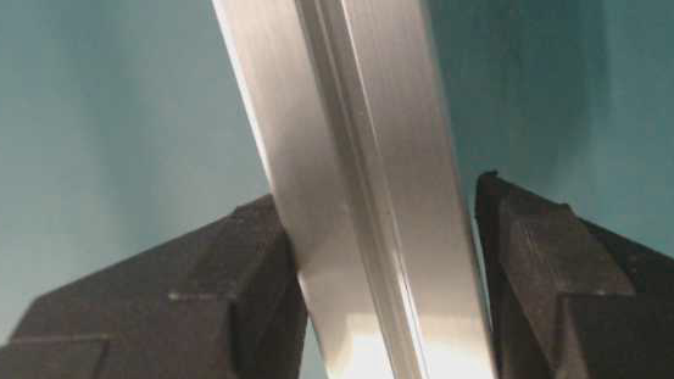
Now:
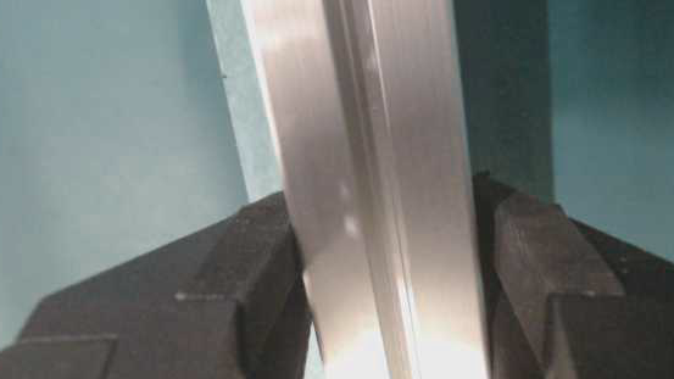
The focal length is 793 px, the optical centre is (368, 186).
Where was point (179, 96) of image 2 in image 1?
hidden
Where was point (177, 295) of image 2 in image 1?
on the gripper
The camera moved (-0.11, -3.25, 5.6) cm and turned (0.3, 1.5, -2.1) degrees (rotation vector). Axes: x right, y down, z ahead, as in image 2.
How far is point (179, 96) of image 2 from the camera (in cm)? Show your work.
Match in image 1: hidden, so can't triangulate
Estimated depth ≈ 17.5 cm
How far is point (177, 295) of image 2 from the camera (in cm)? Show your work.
Match in image 1: it moves with the camera, so can't triangulate
Estimated depth ≈ 9.3 cm
